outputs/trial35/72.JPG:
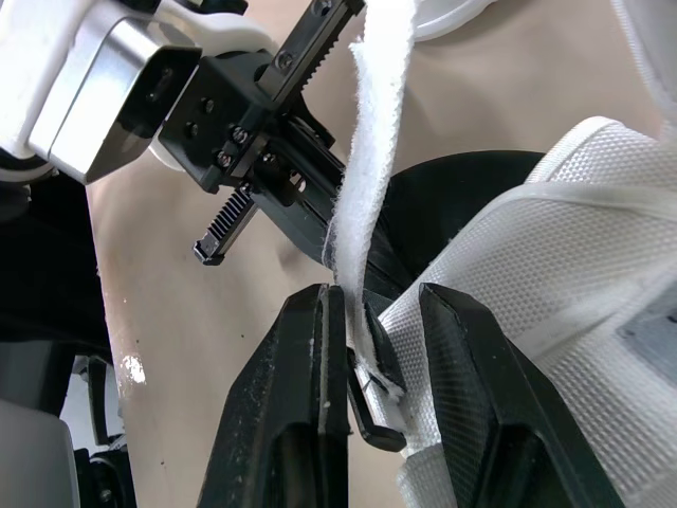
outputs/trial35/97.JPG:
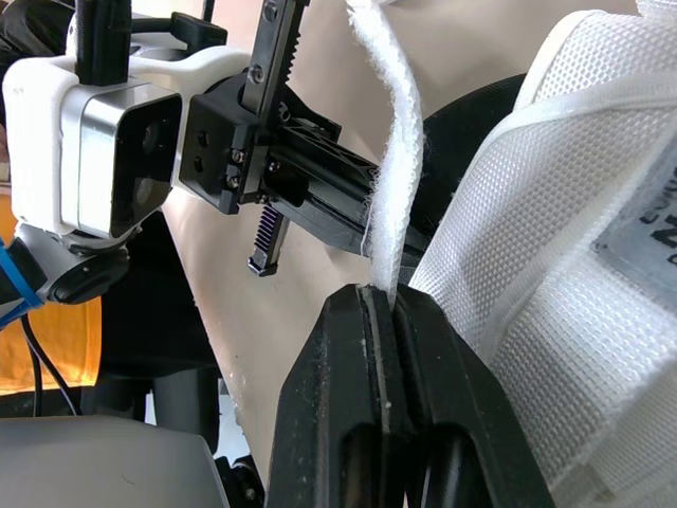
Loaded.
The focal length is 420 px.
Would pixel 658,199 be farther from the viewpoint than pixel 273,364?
No
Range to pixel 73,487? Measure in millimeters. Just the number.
234
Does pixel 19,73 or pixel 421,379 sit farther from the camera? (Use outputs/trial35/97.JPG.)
pixel 19,73
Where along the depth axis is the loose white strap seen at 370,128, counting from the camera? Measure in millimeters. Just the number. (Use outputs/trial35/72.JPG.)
74
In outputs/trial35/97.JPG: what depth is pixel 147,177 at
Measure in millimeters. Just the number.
132
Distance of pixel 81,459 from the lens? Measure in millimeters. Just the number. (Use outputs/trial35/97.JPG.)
250
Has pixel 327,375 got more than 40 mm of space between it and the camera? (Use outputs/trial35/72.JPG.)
Yes
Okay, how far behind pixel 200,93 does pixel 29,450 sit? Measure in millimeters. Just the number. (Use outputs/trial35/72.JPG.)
106
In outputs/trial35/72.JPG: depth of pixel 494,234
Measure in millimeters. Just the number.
112
